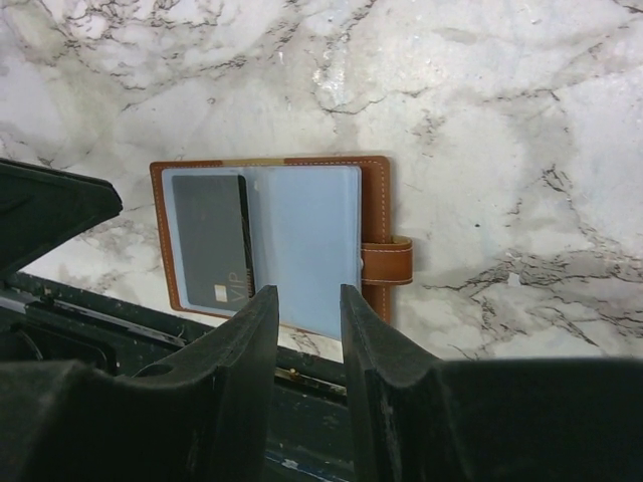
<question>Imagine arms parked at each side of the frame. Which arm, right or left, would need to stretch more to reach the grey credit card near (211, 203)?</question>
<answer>Right.</answer>
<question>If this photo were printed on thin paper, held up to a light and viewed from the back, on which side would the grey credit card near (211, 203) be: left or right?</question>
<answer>Right.</answer>
